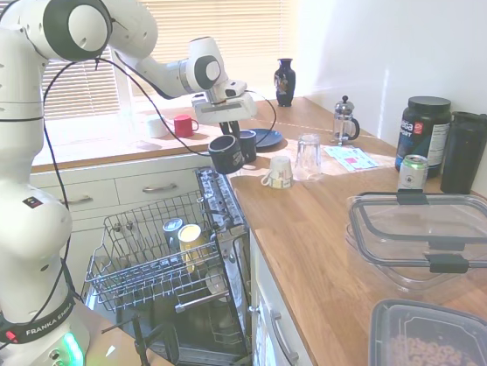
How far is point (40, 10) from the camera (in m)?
0.535
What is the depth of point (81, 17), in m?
0.528
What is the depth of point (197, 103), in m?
1.065
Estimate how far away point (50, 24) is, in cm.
51.9
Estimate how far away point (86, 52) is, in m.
0.555
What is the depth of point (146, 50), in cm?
72.9
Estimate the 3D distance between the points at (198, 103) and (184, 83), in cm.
16.7
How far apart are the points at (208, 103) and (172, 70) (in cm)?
17.6
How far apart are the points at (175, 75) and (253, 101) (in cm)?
24.1
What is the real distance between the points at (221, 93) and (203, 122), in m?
0.145
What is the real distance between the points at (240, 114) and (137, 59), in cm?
35.8
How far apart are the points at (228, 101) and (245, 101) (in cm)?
5.1
